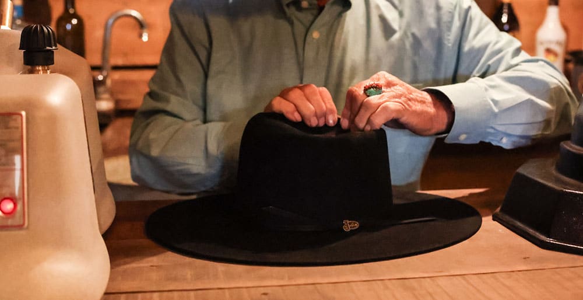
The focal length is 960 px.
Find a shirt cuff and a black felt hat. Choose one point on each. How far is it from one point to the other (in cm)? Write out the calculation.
Shirt cuff: at (467, 112), depth ≈ 130.2 cm
Black felt hat: at (311, 204), depth ≈ 105.6 cm
Difference in the image plane ≈ 24.3 cm
Depth difference = 130.2 − 105.6 = 24.6 cm
Total distance = √(difference in the image plane² + depth difference²) = √(24.3² + 24.6²) = 34.6 cm
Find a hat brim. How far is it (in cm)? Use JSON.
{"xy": [308, 246], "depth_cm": 101.7}
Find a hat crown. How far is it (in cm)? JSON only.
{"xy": [313, 171], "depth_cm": 105.0}
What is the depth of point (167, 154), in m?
1.45
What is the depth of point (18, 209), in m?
0.87
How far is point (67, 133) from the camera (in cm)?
86.9
